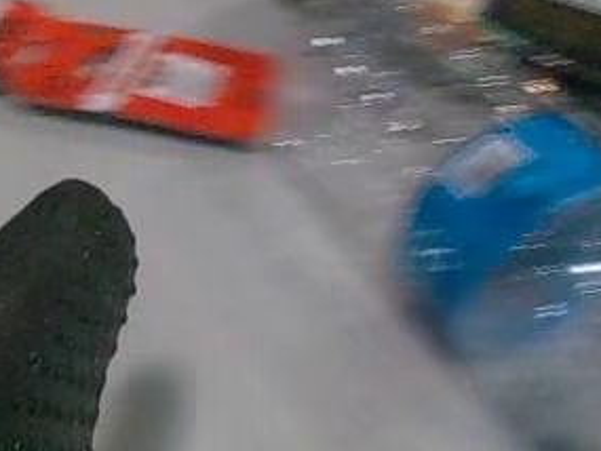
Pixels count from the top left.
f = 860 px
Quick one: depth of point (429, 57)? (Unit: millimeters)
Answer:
I'd say 239 mm.
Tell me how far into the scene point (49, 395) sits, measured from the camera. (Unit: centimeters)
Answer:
Its depth is about 7.6 cm.
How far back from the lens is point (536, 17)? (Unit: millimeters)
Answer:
Looks like 282 mm.
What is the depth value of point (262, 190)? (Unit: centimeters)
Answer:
I'd say 23.8 cm.
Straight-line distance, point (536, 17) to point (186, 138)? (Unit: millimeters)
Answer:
About 124 mm.
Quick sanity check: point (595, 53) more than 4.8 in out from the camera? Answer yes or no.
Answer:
yes
